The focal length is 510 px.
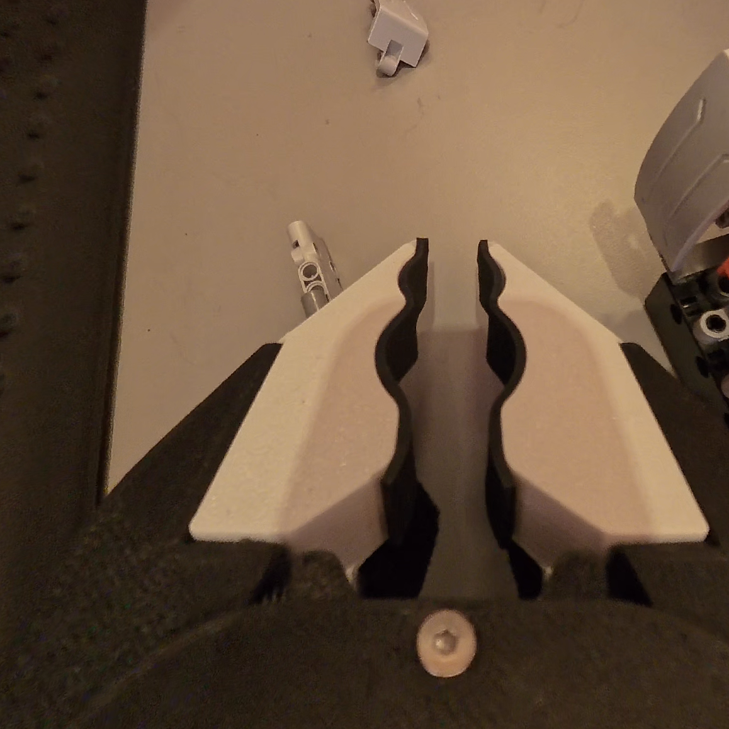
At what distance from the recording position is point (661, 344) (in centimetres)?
15.0

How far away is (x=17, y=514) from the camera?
0.183m

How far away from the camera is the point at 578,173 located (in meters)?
0.171

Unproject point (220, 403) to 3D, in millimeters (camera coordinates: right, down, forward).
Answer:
(-22, 5, 88)

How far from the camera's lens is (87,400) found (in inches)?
7.82

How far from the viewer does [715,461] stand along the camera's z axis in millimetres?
67

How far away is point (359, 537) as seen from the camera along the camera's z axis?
2.96 inches

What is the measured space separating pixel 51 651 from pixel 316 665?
0.029 metres

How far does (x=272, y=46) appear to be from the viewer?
22.9cm

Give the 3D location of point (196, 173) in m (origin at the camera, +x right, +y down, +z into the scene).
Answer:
(-0.070, -0.083, 0.223)

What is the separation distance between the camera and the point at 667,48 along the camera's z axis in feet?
0.557

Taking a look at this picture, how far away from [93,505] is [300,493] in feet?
0.477

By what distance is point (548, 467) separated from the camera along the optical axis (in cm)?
7.1

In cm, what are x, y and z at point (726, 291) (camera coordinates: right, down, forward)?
(9.7, -1.9, 11.9)
